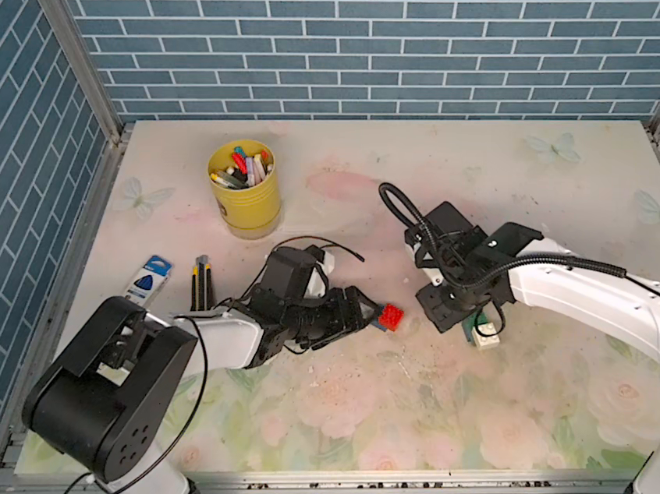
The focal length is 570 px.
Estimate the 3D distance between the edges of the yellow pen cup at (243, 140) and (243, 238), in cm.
17.2
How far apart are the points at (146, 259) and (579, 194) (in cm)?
82.6
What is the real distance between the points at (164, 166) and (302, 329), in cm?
55.6
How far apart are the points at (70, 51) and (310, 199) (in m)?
0.535
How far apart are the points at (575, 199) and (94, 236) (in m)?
0.923
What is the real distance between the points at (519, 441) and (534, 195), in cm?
46.3
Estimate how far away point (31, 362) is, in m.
0.951
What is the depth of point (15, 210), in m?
0.930
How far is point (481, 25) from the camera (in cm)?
107.9
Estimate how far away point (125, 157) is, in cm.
118.4
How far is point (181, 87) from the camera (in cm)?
118.8
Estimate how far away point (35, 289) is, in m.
0.986
